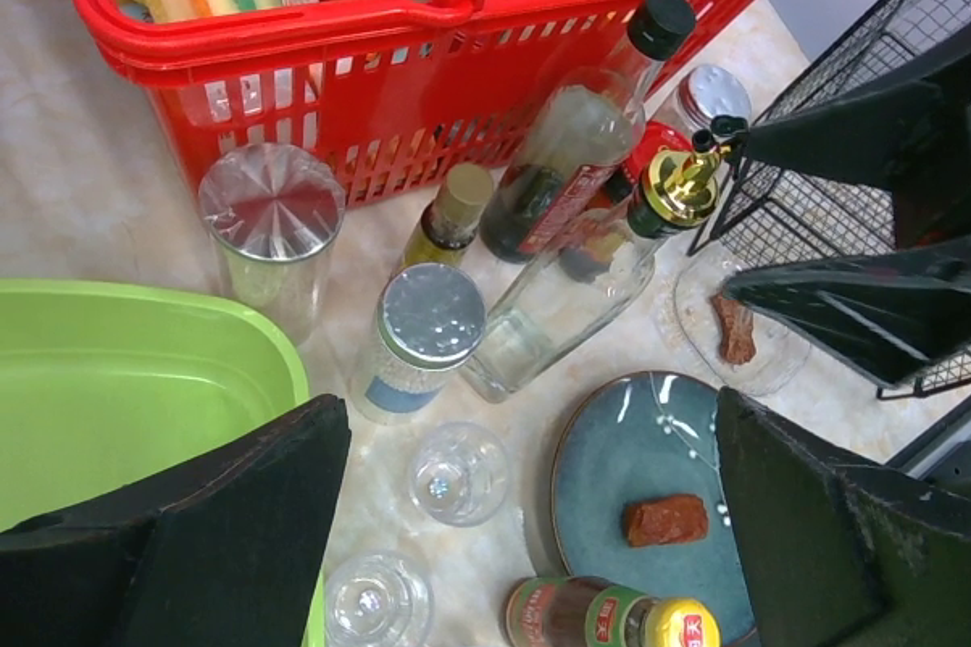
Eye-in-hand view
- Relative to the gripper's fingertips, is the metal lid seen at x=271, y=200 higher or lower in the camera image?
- higher
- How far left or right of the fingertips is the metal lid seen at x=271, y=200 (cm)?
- left by 13 centimeters
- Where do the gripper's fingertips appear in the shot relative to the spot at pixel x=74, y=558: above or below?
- above
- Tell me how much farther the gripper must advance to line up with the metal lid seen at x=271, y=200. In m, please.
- 0.17 meters
